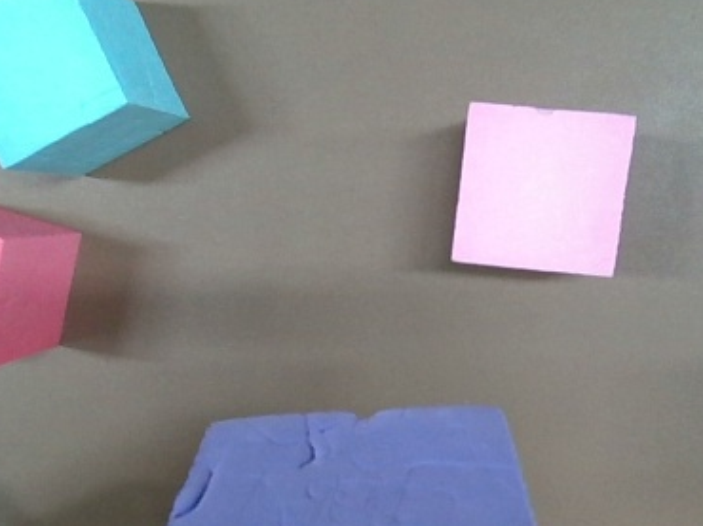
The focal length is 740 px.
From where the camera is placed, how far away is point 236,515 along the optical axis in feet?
0.401

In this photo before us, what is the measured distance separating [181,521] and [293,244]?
0.787 feet

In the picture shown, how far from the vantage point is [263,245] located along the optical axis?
359 millimetres

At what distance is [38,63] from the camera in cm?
30.8

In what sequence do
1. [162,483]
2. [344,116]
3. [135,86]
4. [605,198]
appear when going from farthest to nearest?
[162,483] → [344,116] → [135,86] → [605,198]

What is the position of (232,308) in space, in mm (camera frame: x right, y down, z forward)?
(-57, 23, 365)

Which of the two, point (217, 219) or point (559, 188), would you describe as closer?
point (559, 188)

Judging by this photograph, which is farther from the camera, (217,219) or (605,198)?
(217,219)

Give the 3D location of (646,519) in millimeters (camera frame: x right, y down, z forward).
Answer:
(143, 123, 333)

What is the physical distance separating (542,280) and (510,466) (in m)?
0.215

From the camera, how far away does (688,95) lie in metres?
0.318

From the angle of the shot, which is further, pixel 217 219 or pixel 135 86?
pixel 217 219

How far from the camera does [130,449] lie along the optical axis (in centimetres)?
38.1

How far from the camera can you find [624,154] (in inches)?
10.55

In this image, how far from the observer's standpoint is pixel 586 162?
0.271 metres

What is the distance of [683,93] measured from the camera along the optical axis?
1.043 ft

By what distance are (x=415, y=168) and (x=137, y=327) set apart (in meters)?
0.158

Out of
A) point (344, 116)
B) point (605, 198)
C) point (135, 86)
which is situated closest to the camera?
point (605, 198)

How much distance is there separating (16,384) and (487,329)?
243 millimetres

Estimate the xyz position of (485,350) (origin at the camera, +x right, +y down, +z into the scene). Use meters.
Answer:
(0.064, 0.041, 0.342)

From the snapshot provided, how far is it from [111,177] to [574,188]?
0.221m

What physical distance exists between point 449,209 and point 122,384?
186 millimetres

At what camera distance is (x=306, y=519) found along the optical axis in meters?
0.119
